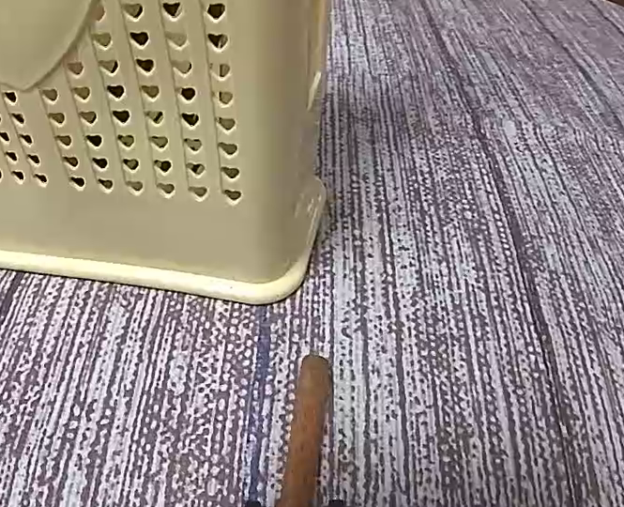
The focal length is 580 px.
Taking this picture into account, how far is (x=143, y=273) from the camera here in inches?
6.66

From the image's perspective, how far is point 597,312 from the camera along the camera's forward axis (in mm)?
170

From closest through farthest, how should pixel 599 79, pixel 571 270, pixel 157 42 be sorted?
pixel 157 42 → pixel 571 270 → pixel 599 79

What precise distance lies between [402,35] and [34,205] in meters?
0.224

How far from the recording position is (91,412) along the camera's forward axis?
0.140 m

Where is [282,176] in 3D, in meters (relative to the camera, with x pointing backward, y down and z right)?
(-0.143, -0.019, -0.007)

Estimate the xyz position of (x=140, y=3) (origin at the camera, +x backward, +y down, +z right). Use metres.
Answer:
(-0.108, -0.053, -0.034)

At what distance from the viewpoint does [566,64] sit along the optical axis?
30.5 centimetres

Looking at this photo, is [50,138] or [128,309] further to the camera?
[128,309]

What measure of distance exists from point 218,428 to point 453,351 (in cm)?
6.8

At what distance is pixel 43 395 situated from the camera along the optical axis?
0.468 feet

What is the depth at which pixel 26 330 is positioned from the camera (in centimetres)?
15.8

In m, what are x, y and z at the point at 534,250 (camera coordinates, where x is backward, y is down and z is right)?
(-0.188, -0.003, 0.076)

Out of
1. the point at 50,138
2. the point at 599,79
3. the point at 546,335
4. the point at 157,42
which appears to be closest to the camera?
the point at 157,42

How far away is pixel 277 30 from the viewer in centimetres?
11.2

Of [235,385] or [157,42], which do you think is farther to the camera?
[235,385]

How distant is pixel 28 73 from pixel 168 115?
0.036m

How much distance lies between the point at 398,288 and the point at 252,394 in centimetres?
5.6

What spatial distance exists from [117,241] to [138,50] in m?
0.064

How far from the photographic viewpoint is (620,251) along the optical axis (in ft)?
0.633

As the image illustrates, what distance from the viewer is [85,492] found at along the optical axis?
0.122 meters

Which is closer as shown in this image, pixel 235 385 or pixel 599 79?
pixel 235 385
